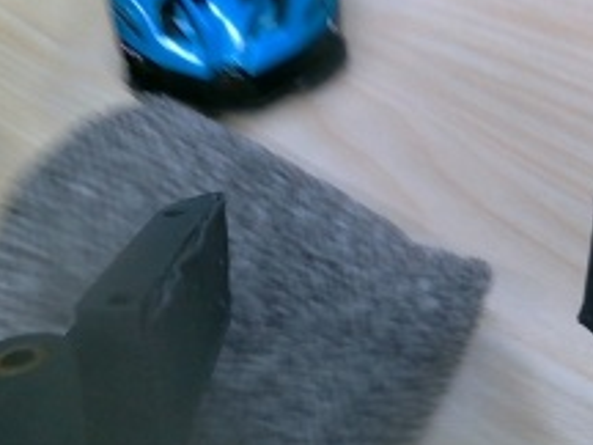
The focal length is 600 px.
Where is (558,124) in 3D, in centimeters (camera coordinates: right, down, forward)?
(7.3, -2.7, 15.9)

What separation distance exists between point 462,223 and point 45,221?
0.103m

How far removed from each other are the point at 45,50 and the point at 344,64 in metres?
0.094

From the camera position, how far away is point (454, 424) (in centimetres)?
12.7

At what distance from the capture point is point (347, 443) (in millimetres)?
99

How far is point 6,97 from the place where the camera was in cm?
18.5

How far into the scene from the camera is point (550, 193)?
150 millimetres

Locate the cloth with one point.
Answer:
(245, 336)

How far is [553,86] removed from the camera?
166 millimetres

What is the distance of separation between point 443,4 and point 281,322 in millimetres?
126

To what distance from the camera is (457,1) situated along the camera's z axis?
18.6 centimetres

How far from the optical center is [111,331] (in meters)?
0.063

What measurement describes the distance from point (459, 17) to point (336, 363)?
126 mm

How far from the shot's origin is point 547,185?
0.496 ft

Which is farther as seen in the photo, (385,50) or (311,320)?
(385,50)

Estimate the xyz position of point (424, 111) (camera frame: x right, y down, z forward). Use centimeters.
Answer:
(3.7, -3.2, 16.7)

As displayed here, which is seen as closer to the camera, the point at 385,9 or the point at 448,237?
the point at 448,237

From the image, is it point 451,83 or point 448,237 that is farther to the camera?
point 451,83
